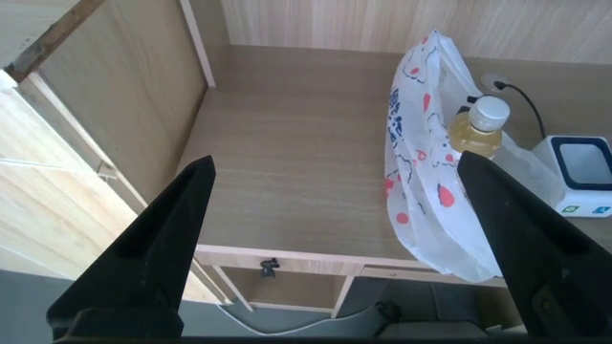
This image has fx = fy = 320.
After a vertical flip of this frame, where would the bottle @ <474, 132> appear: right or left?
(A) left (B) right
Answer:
(B) right
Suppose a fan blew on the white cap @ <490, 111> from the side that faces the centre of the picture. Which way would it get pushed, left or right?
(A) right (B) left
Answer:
(A) right
